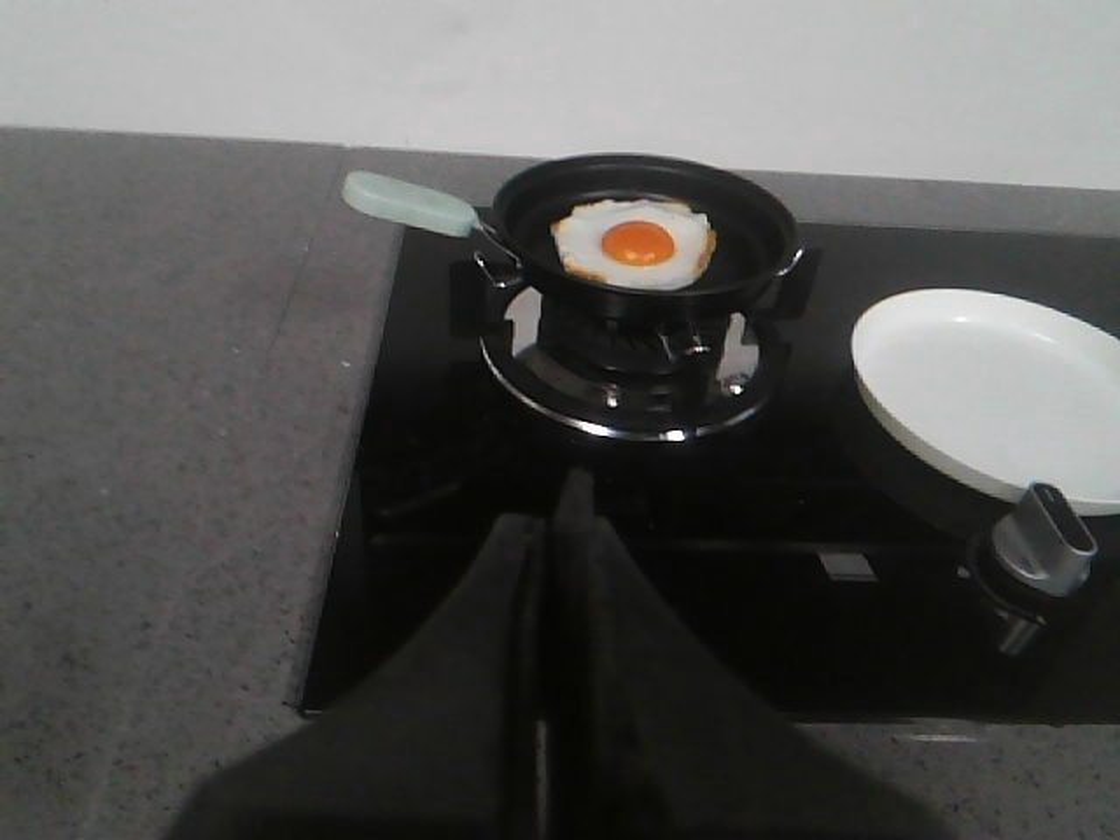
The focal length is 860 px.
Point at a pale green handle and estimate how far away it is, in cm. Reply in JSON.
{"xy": [406, 205], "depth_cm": 40.7}
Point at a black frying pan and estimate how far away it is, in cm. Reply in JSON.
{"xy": [749, 235], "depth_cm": 49.4}
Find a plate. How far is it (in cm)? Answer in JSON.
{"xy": [993, 391], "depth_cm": 50.1}
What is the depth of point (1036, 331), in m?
0.536
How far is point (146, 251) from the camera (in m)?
0.563
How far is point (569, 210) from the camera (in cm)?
51.1
